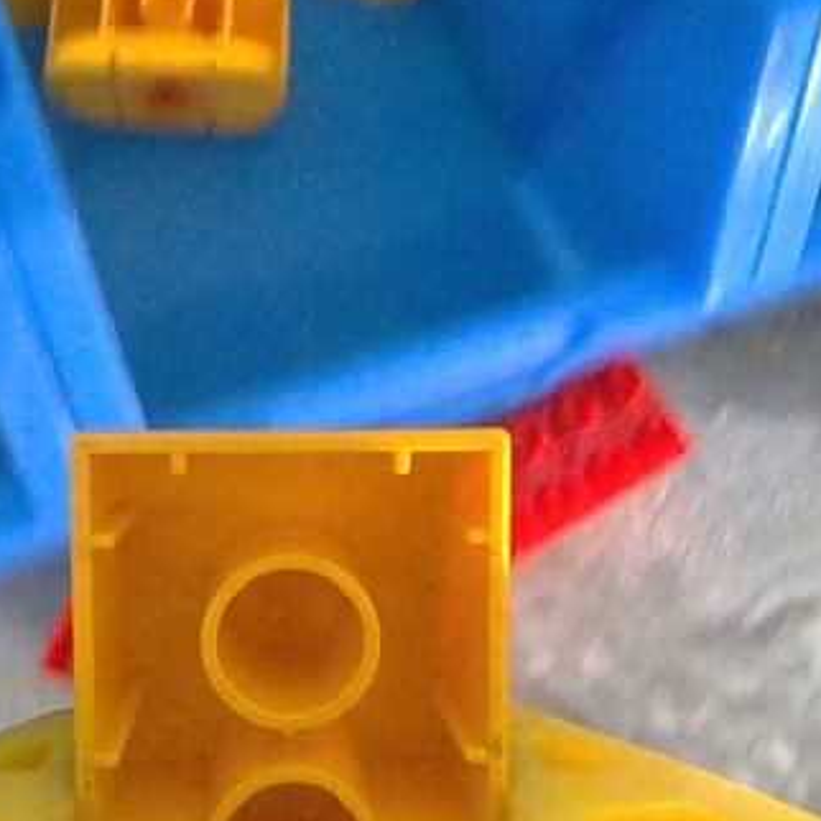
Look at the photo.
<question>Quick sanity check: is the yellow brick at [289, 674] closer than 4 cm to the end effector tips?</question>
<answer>yes</answer>
